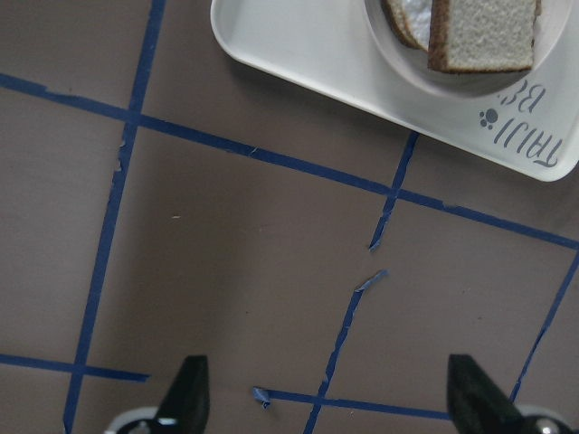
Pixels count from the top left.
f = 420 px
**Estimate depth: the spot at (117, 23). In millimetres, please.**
351

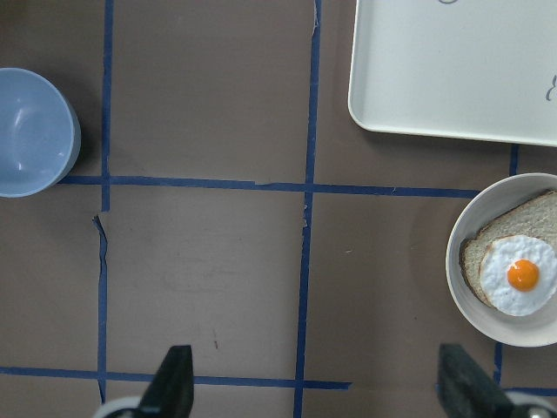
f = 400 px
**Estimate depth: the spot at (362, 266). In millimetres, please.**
485

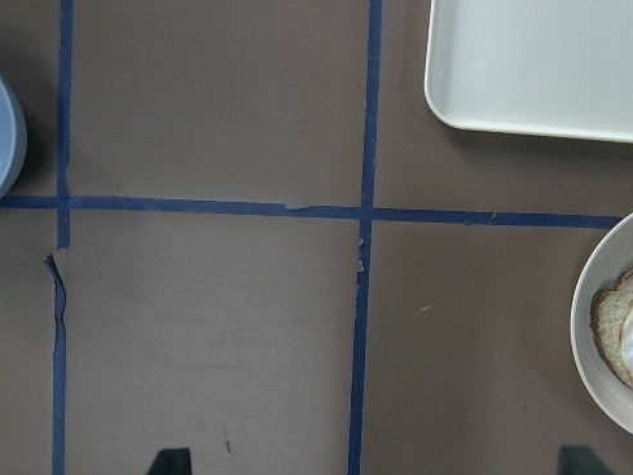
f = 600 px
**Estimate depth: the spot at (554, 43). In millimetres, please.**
468

